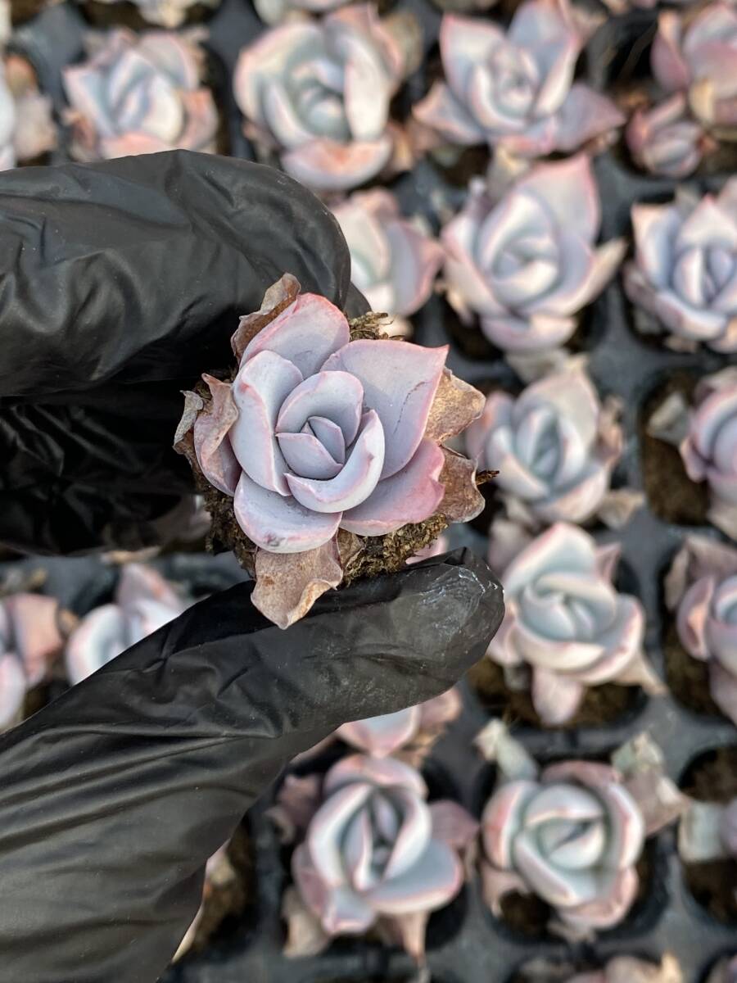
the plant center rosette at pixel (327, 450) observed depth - 7.1 in
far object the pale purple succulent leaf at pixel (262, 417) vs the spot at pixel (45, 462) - The spot at pixel (45, 462)
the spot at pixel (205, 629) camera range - 8.9 in
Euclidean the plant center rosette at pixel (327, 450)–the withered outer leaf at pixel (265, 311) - 1.0 in
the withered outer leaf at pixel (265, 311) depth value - 7.5 in
